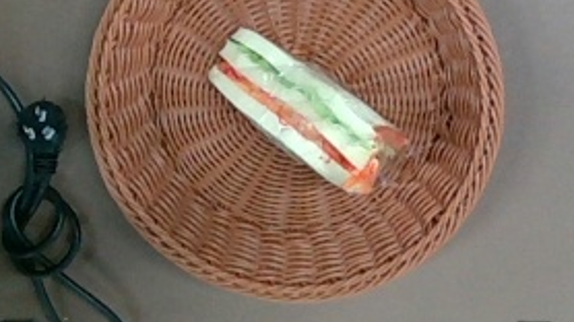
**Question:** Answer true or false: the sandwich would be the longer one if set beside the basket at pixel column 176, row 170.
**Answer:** false

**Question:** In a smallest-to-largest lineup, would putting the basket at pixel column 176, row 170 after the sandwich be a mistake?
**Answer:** no

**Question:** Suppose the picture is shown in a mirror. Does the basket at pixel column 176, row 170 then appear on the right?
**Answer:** yes

